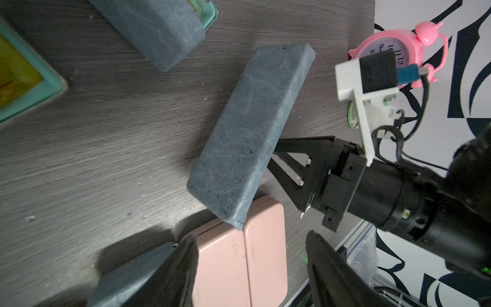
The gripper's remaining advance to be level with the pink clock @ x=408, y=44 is 25.4 centimeters.
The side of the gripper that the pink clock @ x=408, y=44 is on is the right.
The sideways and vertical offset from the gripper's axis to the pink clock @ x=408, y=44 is 25.7 centimeters right and 10.5 centimeters up.
